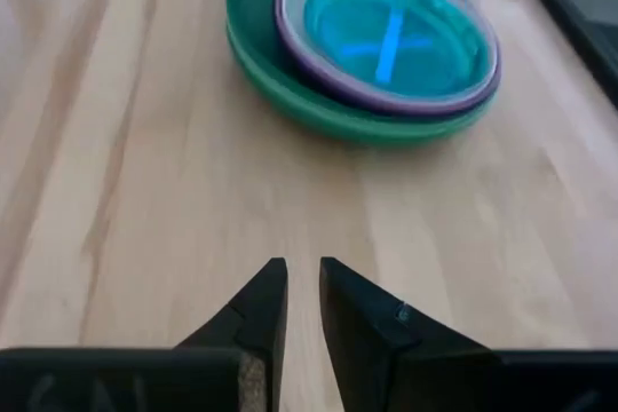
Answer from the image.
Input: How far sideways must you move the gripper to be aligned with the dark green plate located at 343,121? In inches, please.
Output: 2 in to the right
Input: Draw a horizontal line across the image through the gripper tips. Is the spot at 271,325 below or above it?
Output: below
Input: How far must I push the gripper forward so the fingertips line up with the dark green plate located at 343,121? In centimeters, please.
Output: 18 cm
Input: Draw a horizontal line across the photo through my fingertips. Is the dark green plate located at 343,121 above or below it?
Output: above
